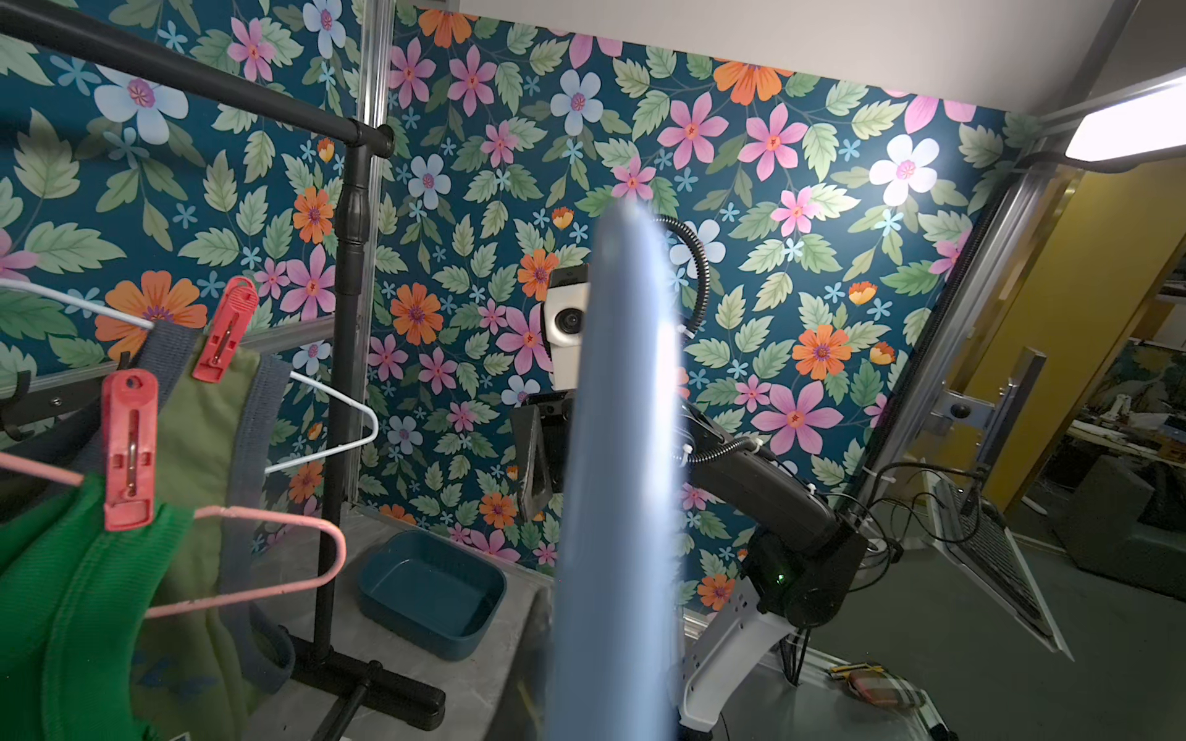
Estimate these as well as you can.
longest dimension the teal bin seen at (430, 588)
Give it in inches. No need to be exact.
10
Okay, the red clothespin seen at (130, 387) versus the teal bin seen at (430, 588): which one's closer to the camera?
red clothespin
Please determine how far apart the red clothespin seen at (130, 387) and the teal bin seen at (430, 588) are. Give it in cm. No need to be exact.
74
